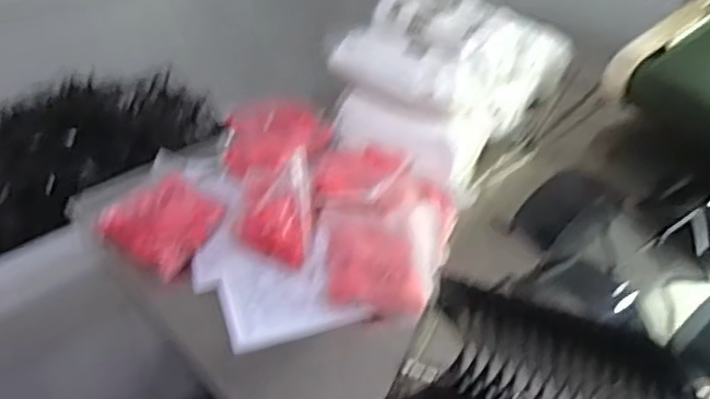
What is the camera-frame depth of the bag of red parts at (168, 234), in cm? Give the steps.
Edge pixels: (189, 180), (127, 260)
Physical size parallel to the image plane ≈ 11.9 cm
Size in pixels = √((189 − 127)² + (260 − 180)²) = 101 px
Focal length ≈ 680 px
Depth = focal length × physical size ÷ size in pixels = 680 × 11.9 ÷ 101 = 80.1 cm
